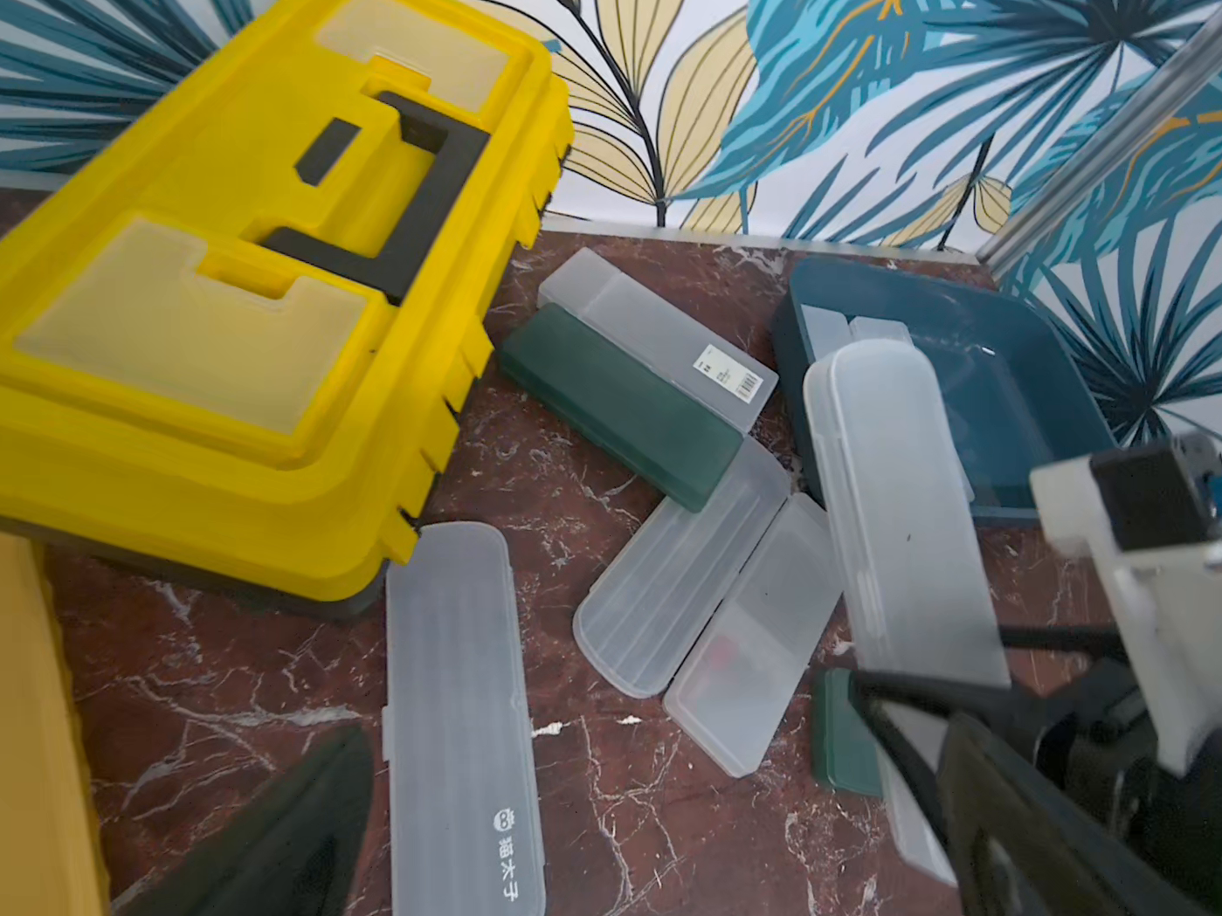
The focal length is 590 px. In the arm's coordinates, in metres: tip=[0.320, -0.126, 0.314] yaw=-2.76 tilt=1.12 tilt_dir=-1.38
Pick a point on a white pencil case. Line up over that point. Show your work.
White pencil case: at (896, 505)
Spot straight below the gripper: (456, 815)
Gap right in the image ≈ 0.152 m
Gap up in the image ≈ 0.105 m
Image right, in the arm's axes = (cos(yaw), sin(yaw)) = (cos(-2.76), sin(-2.76)) = (-0.928, -0.372)
Image up, in the arm's axes = (-sin(yaw), cos(yaw)) = (0.372, -0.928)
Move = gap right × image right + gap up × image up = 0.152 × (-0.928, -0.372) + 0.105 × (0.372, -0.928) = (-0.102, -0.154) m
New position = tip + move = (0.320, -0.126) + (-0.102, -0.154) = (0.218, -0.280) m
Distance to move = √((-0.102)² + (-0.154)²) = 0.185 m
Lined up before moving (within 0.02 m)? 0.185 ≥ 0.02, so no
